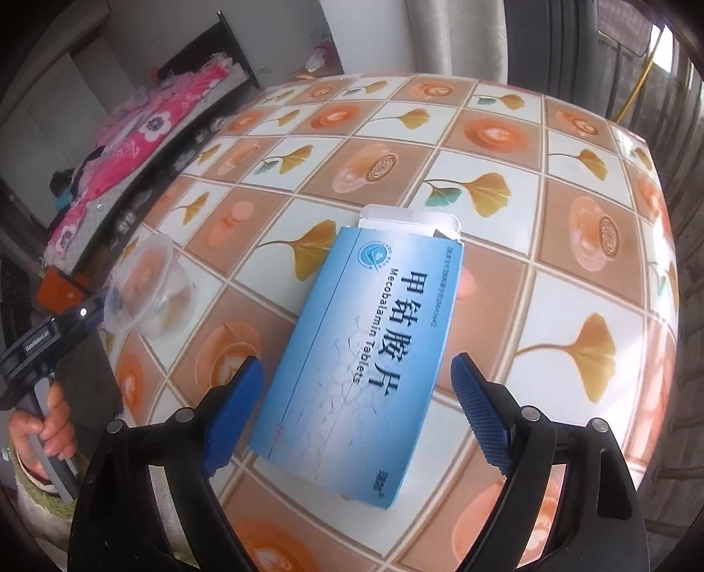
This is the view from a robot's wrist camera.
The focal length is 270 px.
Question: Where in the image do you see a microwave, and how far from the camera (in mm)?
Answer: I can't find the microwave in this picture.

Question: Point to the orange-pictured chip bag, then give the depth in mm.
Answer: I don't see an orange-pictured chip bag.

